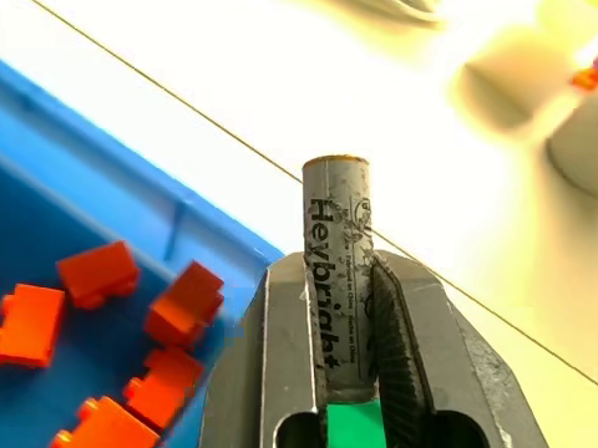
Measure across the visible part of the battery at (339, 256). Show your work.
Physical size ≈ 4.5 cm
Edge pixels: (337, 156), (342, 402)
Size in pixels = √((342 - 337)² + (402 - 156)²) = 246 px
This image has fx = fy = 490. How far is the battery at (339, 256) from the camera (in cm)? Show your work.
Depth = focal length × physical size / size in pixels = 490 × 4.5 / 246 = 9.0 cm
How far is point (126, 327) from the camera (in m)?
0.221
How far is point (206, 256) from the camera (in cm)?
21.3
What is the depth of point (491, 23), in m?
0.407
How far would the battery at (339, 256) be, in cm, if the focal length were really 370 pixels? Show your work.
Depth = focal length × physical size / size in pixels = 370 × 4.5 / 246 = 6.8 cm
